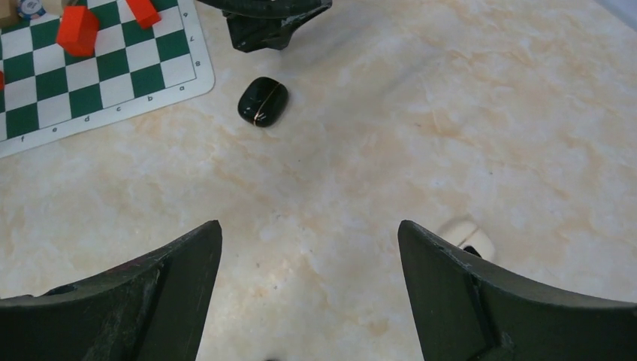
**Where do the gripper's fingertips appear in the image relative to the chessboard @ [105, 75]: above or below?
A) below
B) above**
A) below

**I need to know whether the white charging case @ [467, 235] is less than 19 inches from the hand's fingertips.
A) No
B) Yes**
B) Yes

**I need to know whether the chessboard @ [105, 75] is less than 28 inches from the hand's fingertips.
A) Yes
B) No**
A) Yes

